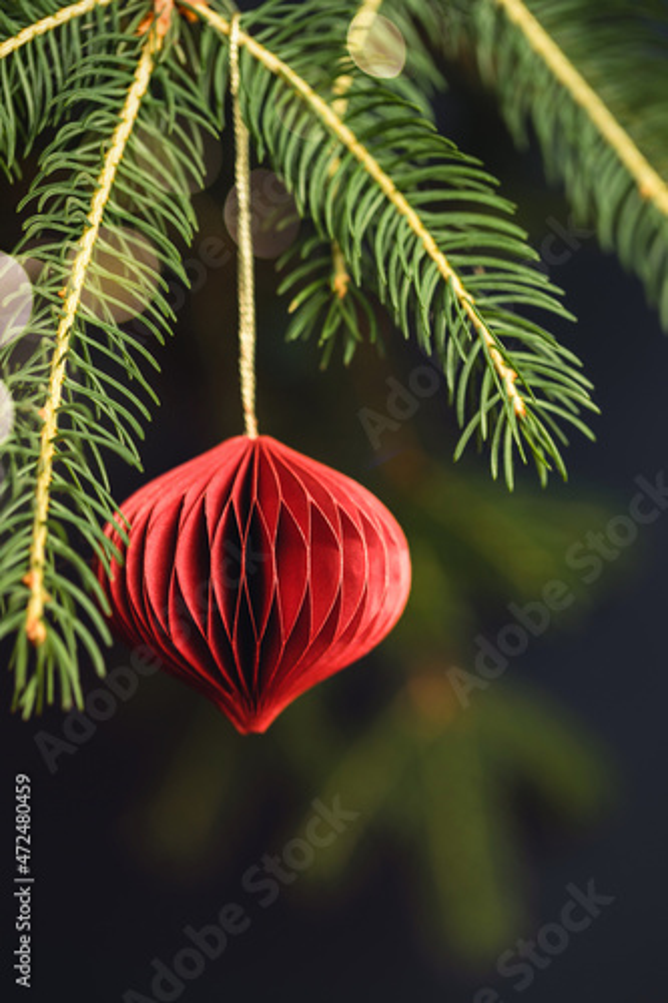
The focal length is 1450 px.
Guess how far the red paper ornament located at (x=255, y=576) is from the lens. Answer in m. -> Its depth is about 0.309 metres.
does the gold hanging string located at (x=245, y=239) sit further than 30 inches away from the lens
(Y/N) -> N.
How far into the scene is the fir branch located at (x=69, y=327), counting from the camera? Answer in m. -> Roughly 0.291 metres from the viewpoint.
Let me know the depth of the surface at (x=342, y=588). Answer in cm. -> Somewhere near 30.6 centimetres.
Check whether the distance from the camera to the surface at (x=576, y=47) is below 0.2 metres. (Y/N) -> N.
